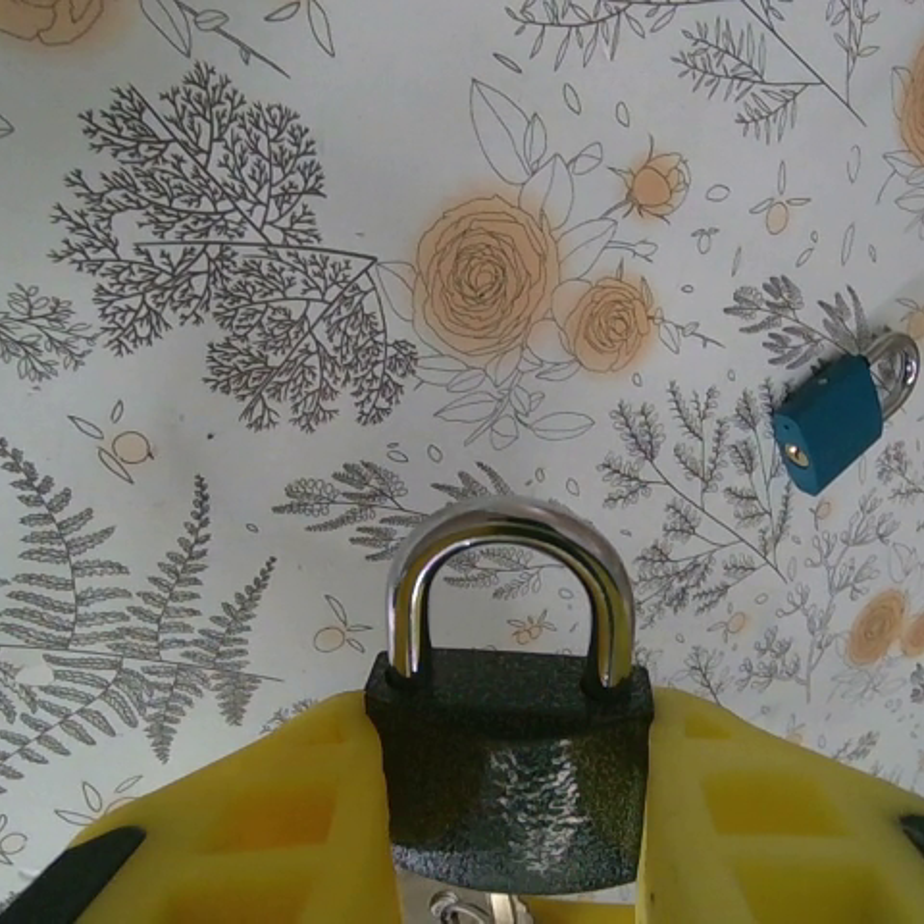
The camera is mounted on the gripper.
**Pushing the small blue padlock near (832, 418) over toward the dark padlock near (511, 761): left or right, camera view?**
left

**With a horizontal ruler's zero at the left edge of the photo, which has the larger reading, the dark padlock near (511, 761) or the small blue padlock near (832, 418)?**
the small blue padlock

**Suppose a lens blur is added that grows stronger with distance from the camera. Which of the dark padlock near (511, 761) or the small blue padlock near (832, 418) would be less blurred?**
the dark padlock

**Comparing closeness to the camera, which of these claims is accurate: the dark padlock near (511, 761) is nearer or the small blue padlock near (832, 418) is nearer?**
the dark padlock is nearer

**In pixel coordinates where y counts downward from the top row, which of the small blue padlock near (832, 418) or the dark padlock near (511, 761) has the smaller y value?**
the small blue padlock

